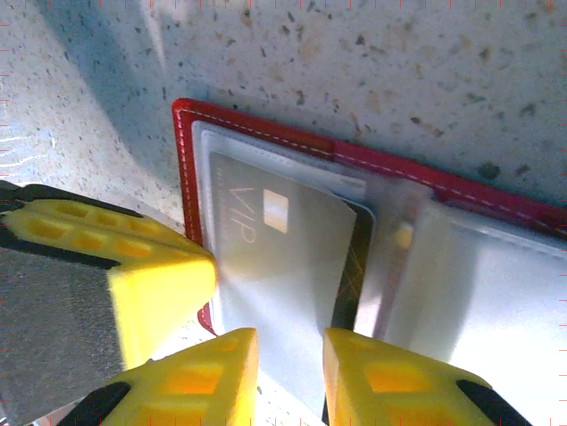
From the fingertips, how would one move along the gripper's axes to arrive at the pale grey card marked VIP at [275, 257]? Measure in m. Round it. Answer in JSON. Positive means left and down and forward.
{"left_m": 0.00, "down_m": -0.02, "forward_m": 0.02}

